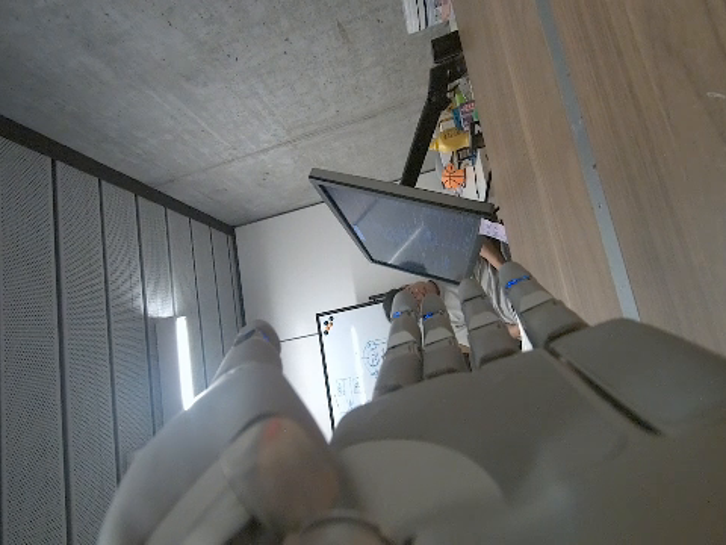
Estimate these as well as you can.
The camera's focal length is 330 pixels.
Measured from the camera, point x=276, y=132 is 1686 millimeters away.
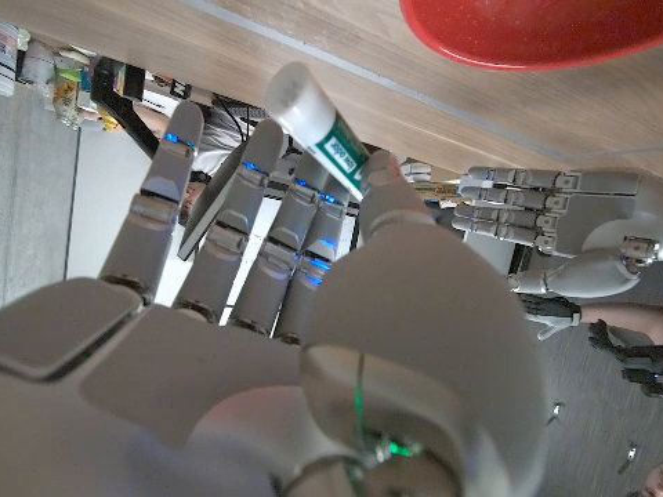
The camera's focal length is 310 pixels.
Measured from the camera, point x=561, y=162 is 623 millimeters away.
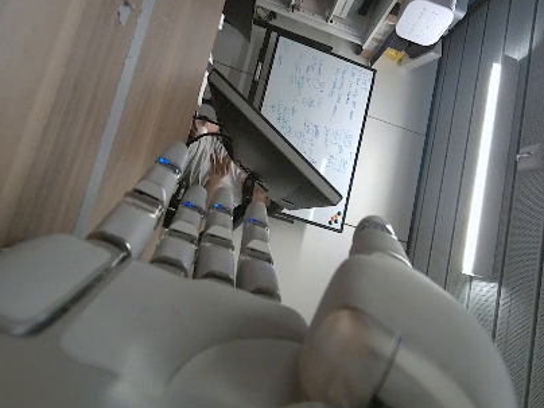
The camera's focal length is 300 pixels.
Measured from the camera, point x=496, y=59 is 1982 millimeters away.
